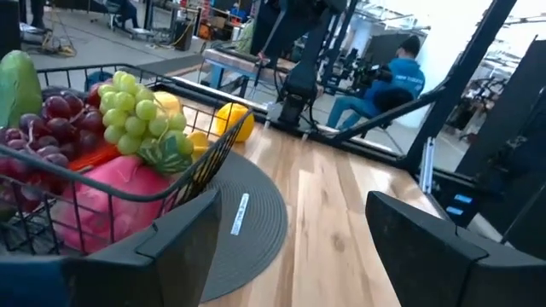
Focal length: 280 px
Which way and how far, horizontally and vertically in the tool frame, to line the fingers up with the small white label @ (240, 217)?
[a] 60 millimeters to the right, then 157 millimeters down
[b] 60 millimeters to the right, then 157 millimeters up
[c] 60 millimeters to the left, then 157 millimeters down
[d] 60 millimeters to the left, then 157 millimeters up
[c] 60 millimeters to the left, then 157 millimeters down
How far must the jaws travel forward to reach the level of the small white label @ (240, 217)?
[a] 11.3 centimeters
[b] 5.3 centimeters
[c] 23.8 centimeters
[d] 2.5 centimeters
[c] 23.8 centimeters
